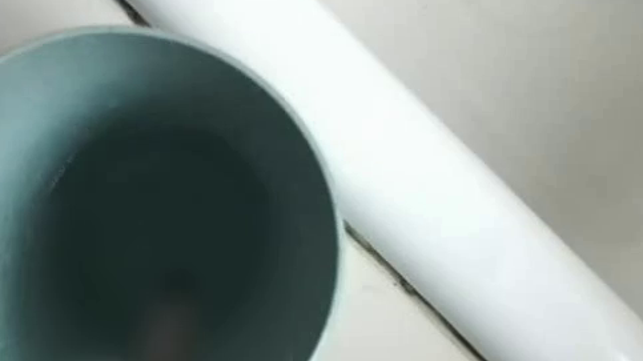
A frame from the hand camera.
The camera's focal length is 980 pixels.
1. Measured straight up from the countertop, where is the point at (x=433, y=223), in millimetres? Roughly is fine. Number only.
0
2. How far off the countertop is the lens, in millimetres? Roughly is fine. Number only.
313
